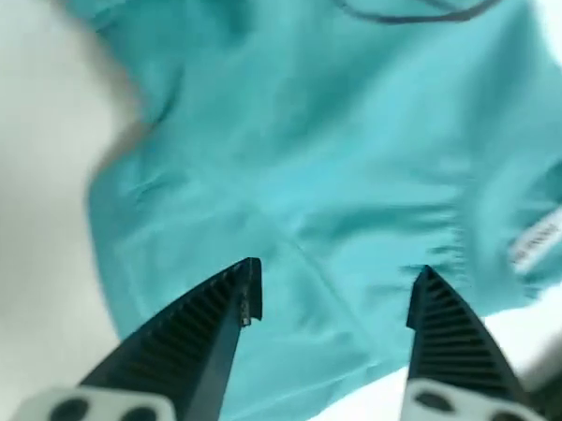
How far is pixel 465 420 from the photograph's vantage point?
6.9 centimetres

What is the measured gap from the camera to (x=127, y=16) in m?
0.152

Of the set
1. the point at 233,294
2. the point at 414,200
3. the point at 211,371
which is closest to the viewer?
the point at 211,371

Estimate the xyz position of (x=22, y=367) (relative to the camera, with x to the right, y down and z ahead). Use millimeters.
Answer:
(-105, 64, 172)

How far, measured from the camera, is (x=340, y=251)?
7.20 inches

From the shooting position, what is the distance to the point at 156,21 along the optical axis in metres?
0.154

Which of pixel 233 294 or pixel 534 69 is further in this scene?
pixel 534 69

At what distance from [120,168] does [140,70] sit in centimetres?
3.7

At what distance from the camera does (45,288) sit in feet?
0.550

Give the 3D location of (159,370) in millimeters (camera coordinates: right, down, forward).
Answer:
(-24, 32, 85)

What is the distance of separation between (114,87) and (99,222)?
5.2 cm

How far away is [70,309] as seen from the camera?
171 mm

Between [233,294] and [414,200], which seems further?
[414,200]

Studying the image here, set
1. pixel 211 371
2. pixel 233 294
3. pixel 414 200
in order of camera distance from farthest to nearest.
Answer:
pixel 414 200 > pixel 233 294 > pixel 211 371

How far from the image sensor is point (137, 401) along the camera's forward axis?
7.2cm

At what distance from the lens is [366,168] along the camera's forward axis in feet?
0.585

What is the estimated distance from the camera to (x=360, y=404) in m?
0.200

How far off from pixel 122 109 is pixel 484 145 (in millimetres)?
150

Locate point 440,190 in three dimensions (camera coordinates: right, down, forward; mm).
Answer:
(70, -9, 184)

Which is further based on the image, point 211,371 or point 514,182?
point 514,182

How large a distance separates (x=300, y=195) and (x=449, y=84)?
0.078m

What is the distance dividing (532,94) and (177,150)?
152 millimetres

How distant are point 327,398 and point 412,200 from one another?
9.9 centimetres
